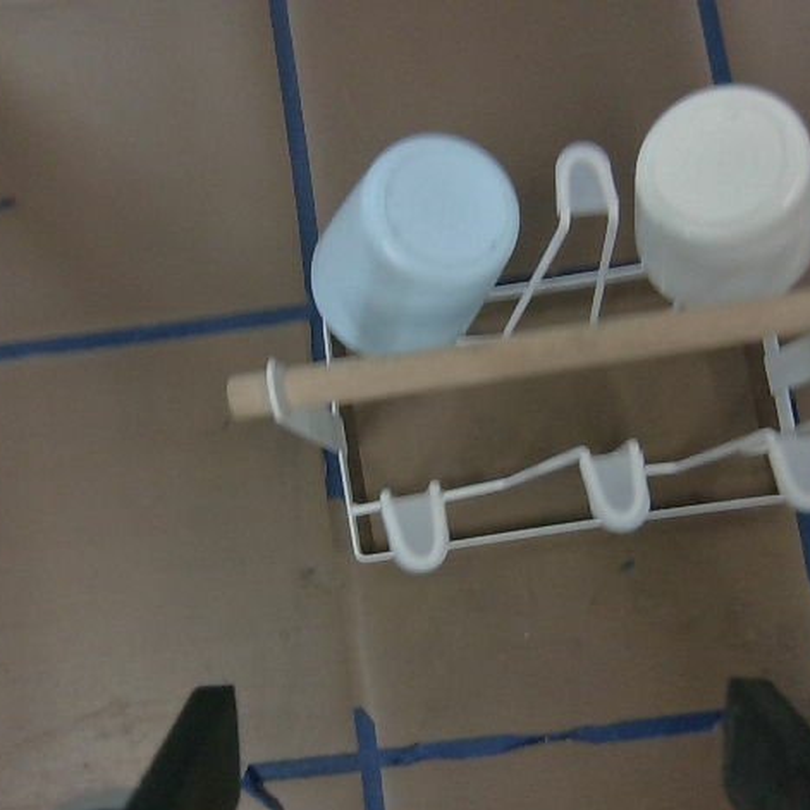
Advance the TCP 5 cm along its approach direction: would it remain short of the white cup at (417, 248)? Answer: Yes.
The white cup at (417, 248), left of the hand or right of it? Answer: Left.
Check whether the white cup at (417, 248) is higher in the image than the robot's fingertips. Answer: Yes.
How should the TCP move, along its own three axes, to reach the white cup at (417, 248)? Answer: 1.3 cm left; 10.0 cm up; 12.0 cm forward.
